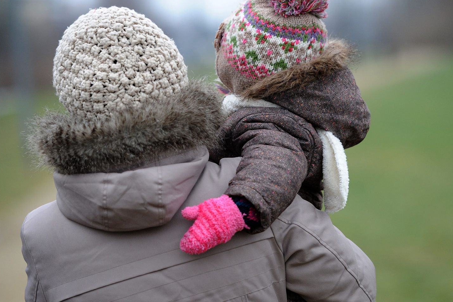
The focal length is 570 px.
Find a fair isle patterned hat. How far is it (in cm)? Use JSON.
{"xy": [273, 30], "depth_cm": 100.0}
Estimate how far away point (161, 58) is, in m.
0.877
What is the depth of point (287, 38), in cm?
100.0
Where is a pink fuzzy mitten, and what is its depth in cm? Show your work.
Pixel: (211, 224)
Endpoints: (180, 248), (235, 205)
Size in pixels = √((235 − 180)² + (248 − 205)²) = 70 px
Actual size ≈ 10.1 cm
Distance from the camera = focal length × actual size / size in pixels = 570 × 10.1 / 70 = 82.2 cm
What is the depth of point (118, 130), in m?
0.854
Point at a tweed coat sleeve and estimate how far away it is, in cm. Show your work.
Pixel: (267, 159)
Endpoints: (261, 108), (273, 221)
Size in pixels = √((273 − 261)² + (221 − 108)²) = 114 px
Actual size ≈ 18.0 cm
Distance from the camera = focal length × actual size / size in pixels = 570 × 18.0 / 114 = 90.0 cm
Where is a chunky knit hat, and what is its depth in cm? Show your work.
Pixel: (115, 63)
Endpoints: (52, 71), (180, 54)
Size in pixels = √((180 − 52)² + (71 − 54)²) = 129 px
Actual size ≈ 19.4 cm
Distance from the camera = focal length × actual size / size in pixels = 570 × 19.4 / 129 = 85.7 cm
